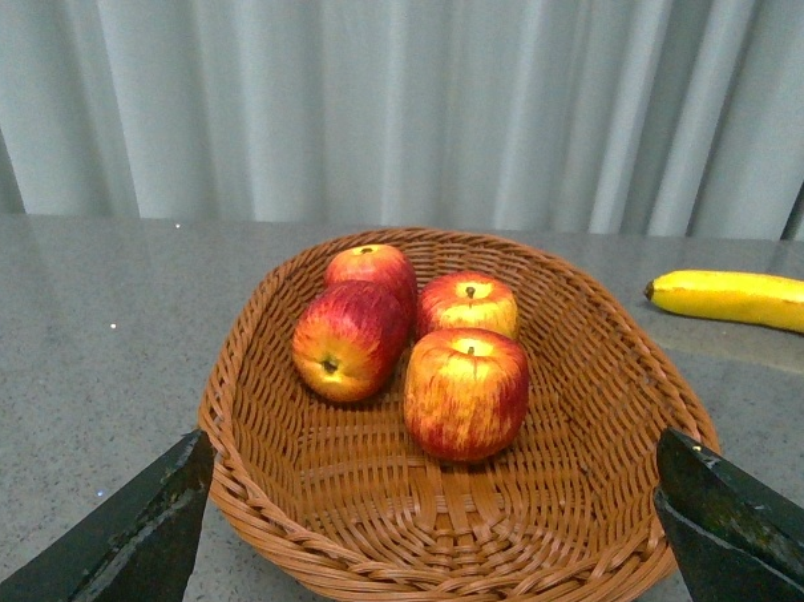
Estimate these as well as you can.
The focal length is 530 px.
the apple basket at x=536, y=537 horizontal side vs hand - right
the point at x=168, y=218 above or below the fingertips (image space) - above
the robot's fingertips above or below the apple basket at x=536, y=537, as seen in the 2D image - above
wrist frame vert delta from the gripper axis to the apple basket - 5.4 in down
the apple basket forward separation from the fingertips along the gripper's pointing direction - 3.4 in
